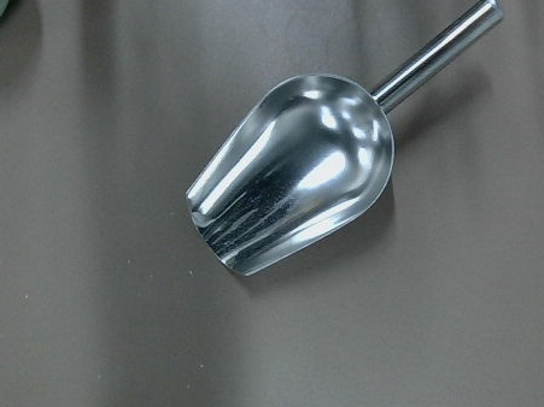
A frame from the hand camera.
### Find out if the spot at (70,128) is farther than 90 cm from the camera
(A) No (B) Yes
A

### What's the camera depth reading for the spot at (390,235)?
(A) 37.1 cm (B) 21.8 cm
A

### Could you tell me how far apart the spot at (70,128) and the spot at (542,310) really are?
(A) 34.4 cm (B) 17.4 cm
A

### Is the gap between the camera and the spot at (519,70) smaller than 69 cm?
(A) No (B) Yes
B

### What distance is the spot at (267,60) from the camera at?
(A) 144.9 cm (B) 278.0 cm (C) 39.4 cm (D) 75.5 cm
C

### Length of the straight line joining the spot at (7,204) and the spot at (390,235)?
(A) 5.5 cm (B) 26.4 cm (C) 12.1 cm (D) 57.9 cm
B

